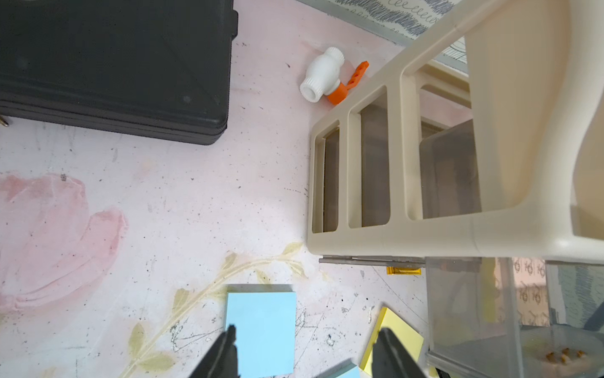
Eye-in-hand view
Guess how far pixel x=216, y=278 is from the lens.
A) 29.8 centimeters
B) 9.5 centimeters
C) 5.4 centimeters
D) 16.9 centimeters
A)

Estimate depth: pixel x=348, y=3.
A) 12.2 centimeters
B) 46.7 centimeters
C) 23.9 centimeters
B)

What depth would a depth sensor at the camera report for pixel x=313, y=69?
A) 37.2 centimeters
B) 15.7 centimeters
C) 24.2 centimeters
A)

